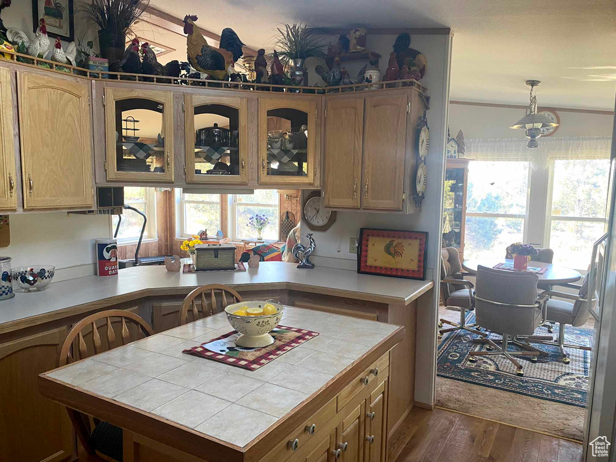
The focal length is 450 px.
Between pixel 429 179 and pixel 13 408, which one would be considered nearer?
pixel 13 408

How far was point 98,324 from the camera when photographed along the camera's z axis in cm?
249

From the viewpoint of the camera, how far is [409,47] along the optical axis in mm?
3074

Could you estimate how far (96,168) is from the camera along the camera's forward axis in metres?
2.81

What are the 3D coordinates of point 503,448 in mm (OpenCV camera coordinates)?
(1197, 1330, 2768)

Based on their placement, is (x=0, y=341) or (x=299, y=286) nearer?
(x=0, y=341)

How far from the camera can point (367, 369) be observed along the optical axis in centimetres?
179

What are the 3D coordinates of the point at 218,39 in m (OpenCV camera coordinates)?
(-0.81, -1.74, 4.11)

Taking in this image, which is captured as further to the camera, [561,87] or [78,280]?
[561,87]

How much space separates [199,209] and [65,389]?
21.8ft

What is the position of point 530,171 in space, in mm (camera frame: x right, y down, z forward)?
(3034, -817, 6180)

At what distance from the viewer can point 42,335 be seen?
2.22 meters

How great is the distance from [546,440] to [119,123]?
336cm

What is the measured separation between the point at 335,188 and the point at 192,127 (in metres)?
1.04

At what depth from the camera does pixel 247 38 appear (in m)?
3.98

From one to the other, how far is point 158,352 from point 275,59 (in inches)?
89.7

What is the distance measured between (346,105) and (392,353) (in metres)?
1.64

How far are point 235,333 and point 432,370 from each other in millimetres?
1816

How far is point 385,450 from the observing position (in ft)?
7.03

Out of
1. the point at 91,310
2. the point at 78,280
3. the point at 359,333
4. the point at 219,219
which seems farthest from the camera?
the point at 219,219

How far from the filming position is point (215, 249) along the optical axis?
11.1ft

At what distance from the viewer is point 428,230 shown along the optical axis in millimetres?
3158

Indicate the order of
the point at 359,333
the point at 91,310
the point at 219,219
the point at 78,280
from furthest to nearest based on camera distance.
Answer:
the point at 219,219 → the point at 78,280 → the point at 91,310 → the point at 359,333
